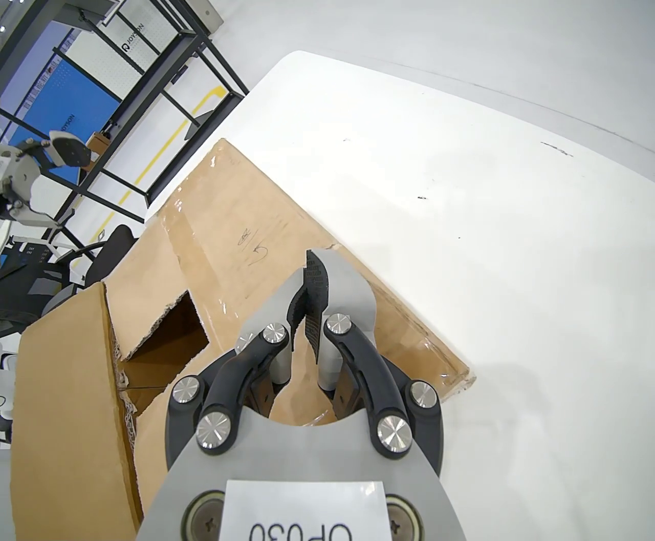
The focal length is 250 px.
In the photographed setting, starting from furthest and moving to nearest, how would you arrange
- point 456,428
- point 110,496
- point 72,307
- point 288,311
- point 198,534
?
point 72,307 > point 456,428 > point 110,496 > point 288,311 > point 198,534

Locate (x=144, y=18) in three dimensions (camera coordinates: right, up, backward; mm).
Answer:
(-1926, 2939, -2605)

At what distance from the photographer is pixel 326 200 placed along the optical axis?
0.375 m

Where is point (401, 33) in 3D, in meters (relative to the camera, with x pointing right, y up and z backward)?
(0.538, 1.363, -1.305)

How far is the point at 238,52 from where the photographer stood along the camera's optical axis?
7.622 feet

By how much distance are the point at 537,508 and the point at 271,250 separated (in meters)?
0.294

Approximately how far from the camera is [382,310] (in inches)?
5.07

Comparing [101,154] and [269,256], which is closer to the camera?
[269,256]

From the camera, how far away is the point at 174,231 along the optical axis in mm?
255

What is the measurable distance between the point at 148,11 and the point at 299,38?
227.8 centimetres

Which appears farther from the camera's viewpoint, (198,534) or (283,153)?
(283,153)

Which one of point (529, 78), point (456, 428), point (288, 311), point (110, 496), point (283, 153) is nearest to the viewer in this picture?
point (288, 311)

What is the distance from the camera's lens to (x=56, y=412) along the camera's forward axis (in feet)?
0.699

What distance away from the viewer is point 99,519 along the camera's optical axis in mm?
162

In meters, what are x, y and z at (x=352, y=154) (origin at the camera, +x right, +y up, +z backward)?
(0.066, 0.176, -0.378)

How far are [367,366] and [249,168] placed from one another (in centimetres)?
20.0

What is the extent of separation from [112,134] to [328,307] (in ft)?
4.617

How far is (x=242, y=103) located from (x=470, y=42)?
1261 millimetres

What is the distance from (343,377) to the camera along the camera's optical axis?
81 mm

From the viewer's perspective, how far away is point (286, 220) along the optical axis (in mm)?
178

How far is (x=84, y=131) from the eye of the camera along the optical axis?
2798 mm

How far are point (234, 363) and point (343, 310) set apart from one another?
4.3 cm

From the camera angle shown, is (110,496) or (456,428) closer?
(110,496)
